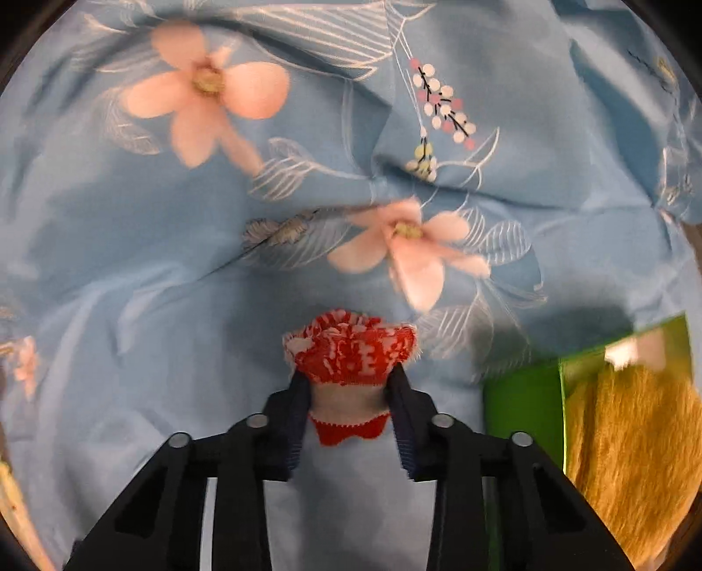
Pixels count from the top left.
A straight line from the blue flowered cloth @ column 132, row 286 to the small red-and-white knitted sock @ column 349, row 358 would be 20.9 cm long.
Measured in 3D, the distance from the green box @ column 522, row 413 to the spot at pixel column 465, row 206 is 16.0 cm.
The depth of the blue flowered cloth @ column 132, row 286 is 18.2 cm.
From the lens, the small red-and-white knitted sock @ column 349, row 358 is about 10.6 cm away.
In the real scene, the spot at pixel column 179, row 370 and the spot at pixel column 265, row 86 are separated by 18.0 cm, point to point.
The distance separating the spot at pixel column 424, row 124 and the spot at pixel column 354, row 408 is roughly 14.4 cm.
